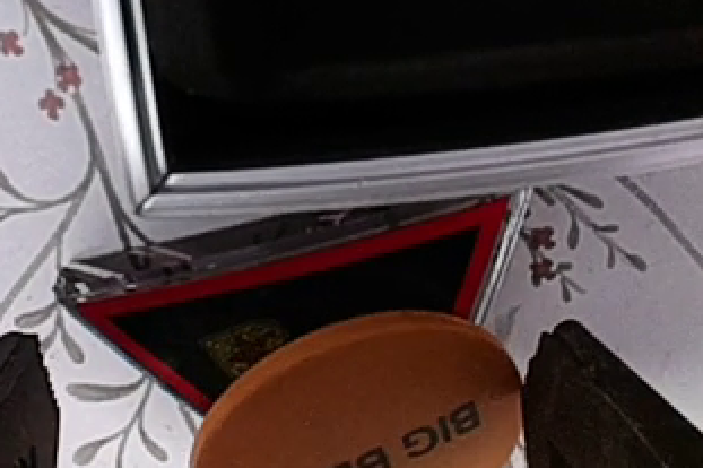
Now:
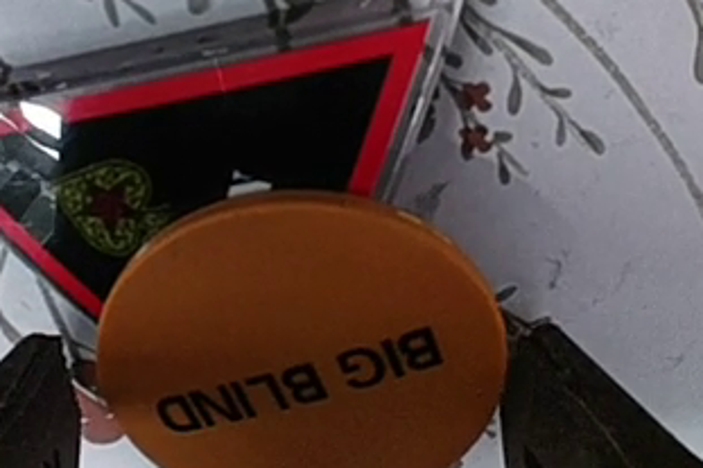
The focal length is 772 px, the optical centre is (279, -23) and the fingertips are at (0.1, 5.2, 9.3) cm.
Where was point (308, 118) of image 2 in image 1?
[414, 278]
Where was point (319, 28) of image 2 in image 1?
[421, 209]
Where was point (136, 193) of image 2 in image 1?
[276, 342]
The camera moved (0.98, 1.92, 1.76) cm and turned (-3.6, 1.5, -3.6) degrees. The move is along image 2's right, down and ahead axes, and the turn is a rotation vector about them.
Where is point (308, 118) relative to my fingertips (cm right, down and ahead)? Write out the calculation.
Match in image 1: (414, 278)
Lens distortion: too large to triangulate
Estimated depth ~ 7.9 cm
Right of the camera = (x - centre x) * depth / focal length = (308 - 279) * 7.9 / 772 = 0.3 cm
Down from the camera = (y - centre y) * depth / focal length = (118 - (-23)) * 7.9 / 772 = 1.4 cm
From the fingertips = (right, down, depth) - fingertips = (0.3, 1.4, 7.9) - (0.1, 5.2, 9.3) = (0.2, -3.8, -1.4) cm
Between the fingers? no
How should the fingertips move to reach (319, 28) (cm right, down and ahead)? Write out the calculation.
Match in image 1: (421, 209)
Lens distortion: small
With the camera's turn undone = (421, 209) rotated by (3.6, -1.5, 3.6) degrees = (385, 164)
Shift in y = 164 - 28 = 136 px
Pixels from centre = 164 - (-23) = 187 px
Depth = (focal length * move down - pixels from centre * move ahead) / shift = (772 * 1.92 - 187 * 1.76) / 136 = (1482.24 - 329.12) / 136 = 1153.12 / 136 = 8.5 cm
Right of the camera = (x - centre x) * depth / focal length = (319 - 279) * 8.5 / 772 = 0.4 cm
Down from the camera = (y - centre y) * depth / focal length = (28 - (-23)) * 8.5 / 772 = 0.6 cm
From the fingertips = (right, down, depth) - fingertips = (0.4, 0.6, 8.5) - (0.1, 5.2, 9.3) = (0.3, -4.6, -0.8) cm
Between the fingers? no
